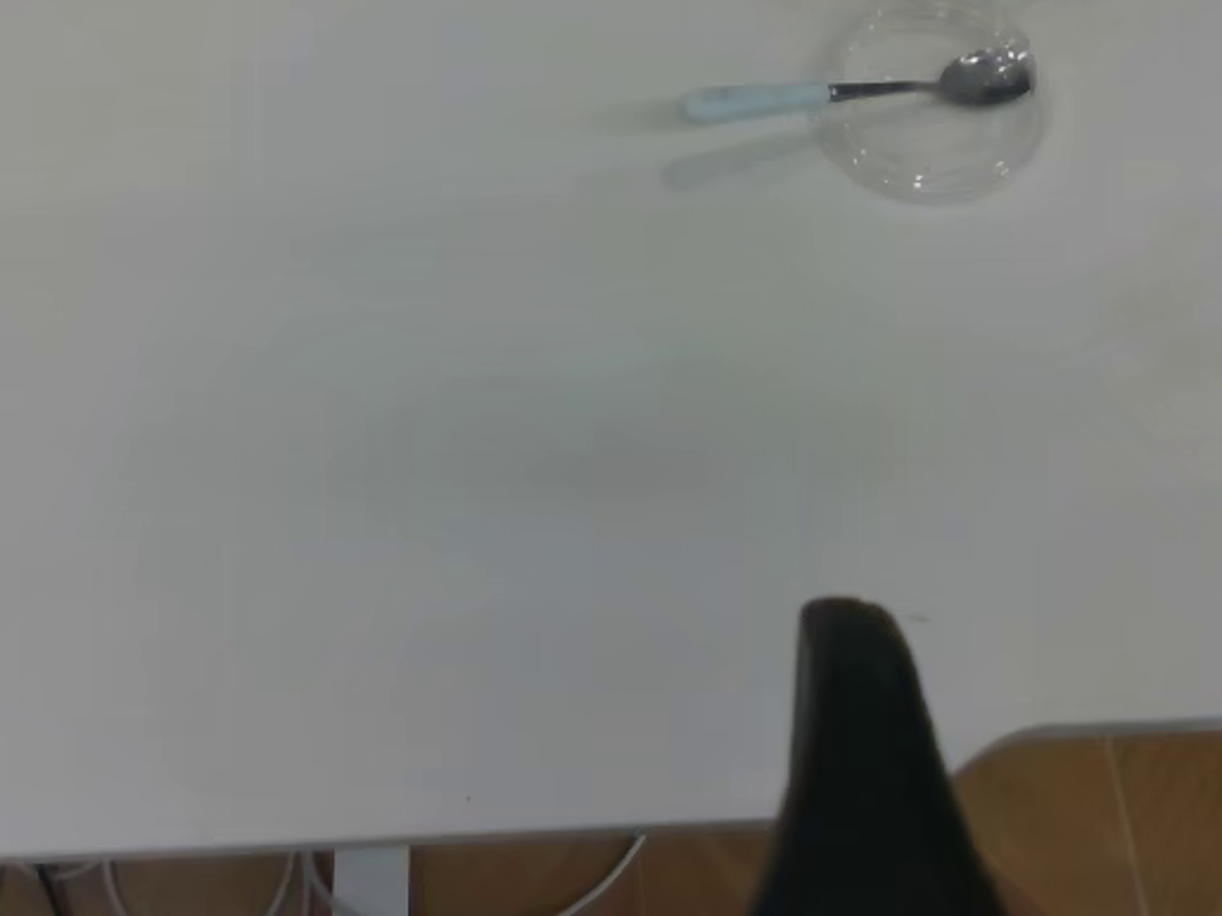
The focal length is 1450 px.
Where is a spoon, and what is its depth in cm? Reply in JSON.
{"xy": [990, 77], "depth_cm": 55.2}
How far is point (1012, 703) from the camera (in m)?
0.455
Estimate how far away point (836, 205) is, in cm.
53.4
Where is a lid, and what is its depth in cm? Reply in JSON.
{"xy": [917, 148], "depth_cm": 54.4}
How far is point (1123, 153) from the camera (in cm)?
54.2
